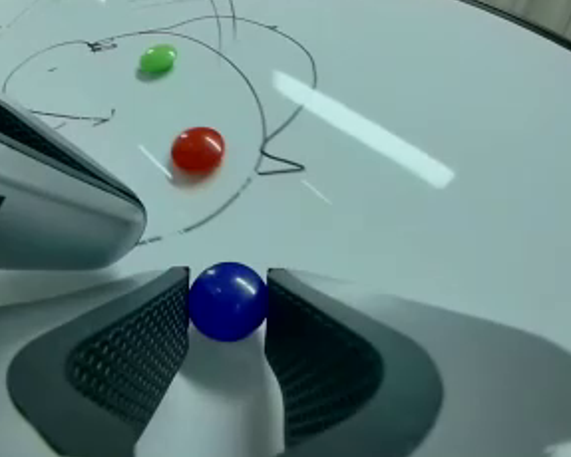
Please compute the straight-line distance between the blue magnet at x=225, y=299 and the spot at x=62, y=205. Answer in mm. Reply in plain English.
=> Looks like 69 millimeters.
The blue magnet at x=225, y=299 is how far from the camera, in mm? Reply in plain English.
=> Roughly 118 millimeters from the viewpoint.
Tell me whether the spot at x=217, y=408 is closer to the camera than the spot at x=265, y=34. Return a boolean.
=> True
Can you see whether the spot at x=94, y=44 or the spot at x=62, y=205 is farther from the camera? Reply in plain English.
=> The spot at x=94, y=44 is farther.
